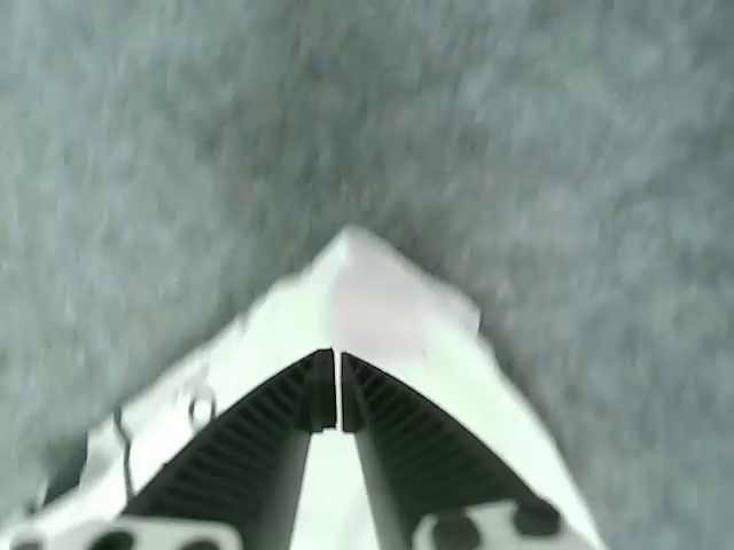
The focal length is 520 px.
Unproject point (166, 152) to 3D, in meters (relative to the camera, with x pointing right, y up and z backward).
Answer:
(-0.067, 0.042, -0.176)

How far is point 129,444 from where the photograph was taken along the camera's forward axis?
0.19 metres

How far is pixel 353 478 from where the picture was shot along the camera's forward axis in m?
0.18

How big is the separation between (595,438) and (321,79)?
15.2 centimetres

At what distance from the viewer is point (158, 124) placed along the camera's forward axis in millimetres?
175

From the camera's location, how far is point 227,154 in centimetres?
17.5

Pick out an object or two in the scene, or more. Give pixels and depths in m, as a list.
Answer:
- white shirt (379, 309): 0.169 m

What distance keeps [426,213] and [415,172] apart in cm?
1.4

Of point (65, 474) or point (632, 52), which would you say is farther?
point (65, 474)

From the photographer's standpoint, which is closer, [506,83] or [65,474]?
[506,83]

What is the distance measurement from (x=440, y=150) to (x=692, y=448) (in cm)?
13.2

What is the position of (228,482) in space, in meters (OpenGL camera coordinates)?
(-0.023, -0.035, -0.087)

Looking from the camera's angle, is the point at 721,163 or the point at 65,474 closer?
the point at 721,163

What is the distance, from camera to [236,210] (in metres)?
0.18

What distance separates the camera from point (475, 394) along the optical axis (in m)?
0.17

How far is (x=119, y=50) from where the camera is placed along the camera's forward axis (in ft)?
0.57

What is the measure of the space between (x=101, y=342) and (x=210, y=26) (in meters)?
0.12

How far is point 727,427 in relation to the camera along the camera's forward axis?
0.17 metres
